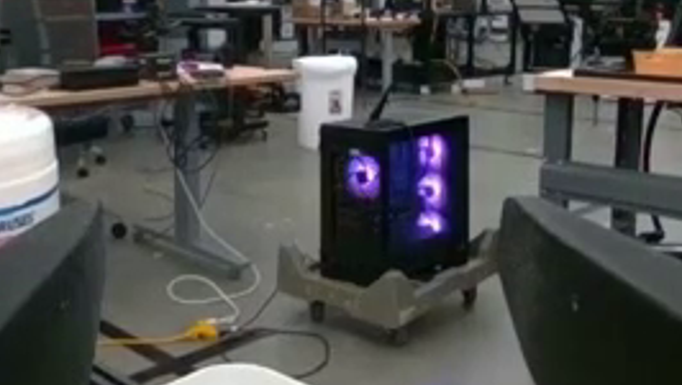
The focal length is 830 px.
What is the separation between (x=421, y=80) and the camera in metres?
4.963

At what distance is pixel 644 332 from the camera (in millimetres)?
82

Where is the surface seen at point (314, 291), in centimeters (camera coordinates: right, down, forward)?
(-8.5, 26.8, 237.1)

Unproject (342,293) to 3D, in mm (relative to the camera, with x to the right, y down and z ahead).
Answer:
(-7, 265, 2306)

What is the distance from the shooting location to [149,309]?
8.444 feet

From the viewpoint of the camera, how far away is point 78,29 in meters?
2.932

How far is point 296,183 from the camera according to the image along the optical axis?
394.8 centimetres

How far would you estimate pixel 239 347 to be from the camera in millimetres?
2346

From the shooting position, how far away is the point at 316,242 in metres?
3.125

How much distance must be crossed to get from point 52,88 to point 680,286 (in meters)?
2.564

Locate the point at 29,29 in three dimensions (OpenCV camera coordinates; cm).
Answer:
(-108.3, -56.1, 272.7)

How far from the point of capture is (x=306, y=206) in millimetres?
3573

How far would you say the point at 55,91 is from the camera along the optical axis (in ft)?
7.914

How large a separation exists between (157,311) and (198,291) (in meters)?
0.200
